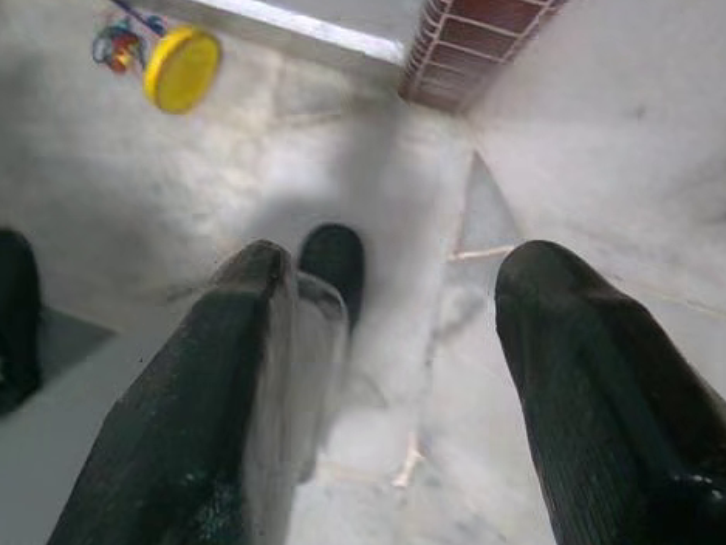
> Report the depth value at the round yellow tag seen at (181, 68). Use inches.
22.8
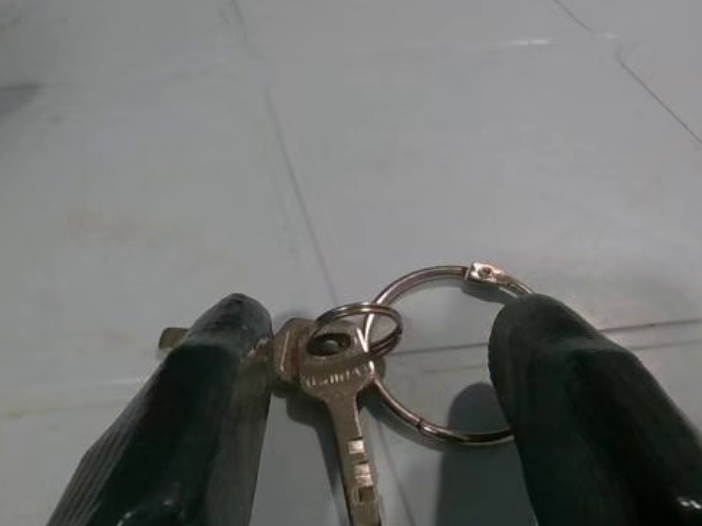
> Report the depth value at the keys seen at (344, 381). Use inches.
4.0
